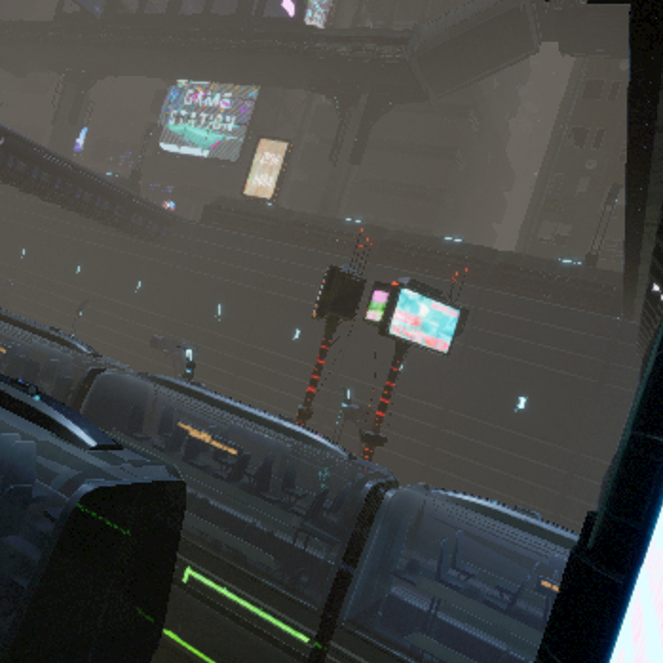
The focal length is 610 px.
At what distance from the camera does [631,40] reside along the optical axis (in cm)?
844

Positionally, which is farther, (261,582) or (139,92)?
(139,92)

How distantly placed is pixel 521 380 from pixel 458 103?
24369 mm

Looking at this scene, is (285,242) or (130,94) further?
(130,94)

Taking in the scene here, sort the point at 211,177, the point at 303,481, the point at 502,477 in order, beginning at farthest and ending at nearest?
the point at 211,177, the point at 303,481, the point at 502,477

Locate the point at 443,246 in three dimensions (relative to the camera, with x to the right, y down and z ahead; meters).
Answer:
(5.56, -4.21, 31.17)

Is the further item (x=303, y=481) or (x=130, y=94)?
(x=130, y=94)

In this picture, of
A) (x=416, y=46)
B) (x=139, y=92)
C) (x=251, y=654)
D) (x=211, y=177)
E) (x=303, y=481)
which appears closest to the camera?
(x=251, y=654)

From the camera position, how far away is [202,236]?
36.8 meters

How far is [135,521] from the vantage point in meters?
7.29

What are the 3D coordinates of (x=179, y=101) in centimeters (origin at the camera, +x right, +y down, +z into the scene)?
(-1333, -1983, 5346)

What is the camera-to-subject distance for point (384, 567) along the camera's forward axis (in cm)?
1278

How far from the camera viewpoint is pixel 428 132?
4350 centimetres

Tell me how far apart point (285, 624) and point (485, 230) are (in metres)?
46.4

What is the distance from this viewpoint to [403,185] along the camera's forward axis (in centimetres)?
4512

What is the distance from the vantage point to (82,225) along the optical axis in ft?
137

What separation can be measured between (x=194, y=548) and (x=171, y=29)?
37.9m

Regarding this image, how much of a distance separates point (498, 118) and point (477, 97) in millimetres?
10914

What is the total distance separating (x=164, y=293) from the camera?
37674 mm

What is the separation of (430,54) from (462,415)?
19581 mm

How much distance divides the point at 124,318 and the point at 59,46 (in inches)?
951

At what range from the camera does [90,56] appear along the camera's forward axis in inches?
1873

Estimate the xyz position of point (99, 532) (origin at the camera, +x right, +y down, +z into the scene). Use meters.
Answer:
(-2.69, 2.34, 6.79)
